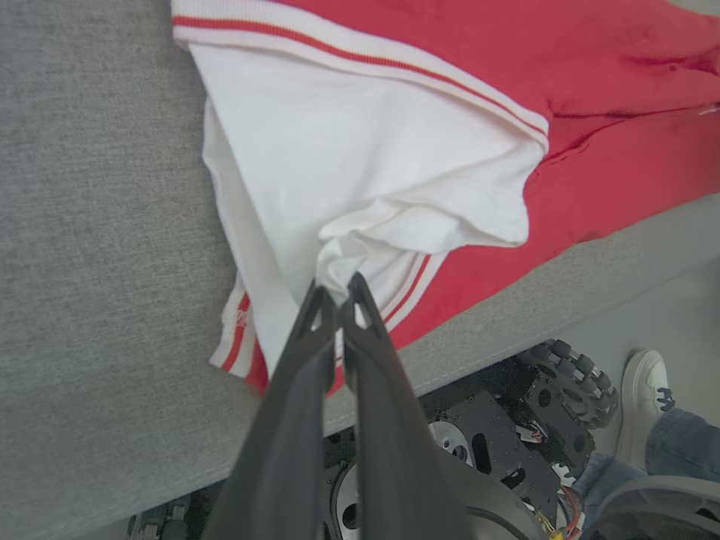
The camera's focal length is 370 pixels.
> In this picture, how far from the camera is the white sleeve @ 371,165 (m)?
0.140 m
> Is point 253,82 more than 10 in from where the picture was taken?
No
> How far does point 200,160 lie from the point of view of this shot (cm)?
12.9 cm
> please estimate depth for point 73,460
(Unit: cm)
12.3 cm
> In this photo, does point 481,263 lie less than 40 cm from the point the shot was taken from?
Yes
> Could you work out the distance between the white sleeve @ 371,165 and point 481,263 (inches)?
3.3 in
